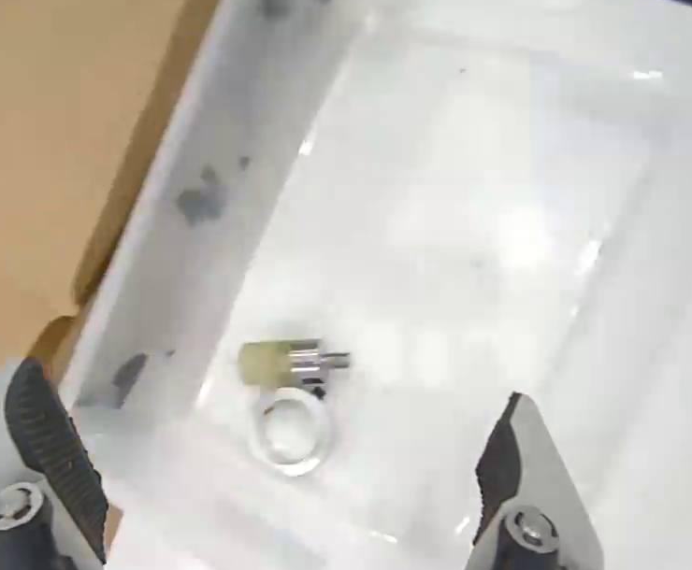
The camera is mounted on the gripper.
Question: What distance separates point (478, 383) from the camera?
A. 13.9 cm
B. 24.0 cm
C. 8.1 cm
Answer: B

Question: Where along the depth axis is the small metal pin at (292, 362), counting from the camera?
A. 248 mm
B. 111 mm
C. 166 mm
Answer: A

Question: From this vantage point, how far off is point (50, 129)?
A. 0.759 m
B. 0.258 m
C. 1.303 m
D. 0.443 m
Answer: B

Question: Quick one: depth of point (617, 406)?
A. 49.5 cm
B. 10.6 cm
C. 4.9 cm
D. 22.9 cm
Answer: D

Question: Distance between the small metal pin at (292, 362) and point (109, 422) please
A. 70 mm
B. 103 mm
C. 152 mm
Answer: B

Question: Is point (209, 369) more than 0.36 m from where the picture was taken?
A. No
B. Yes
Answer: A

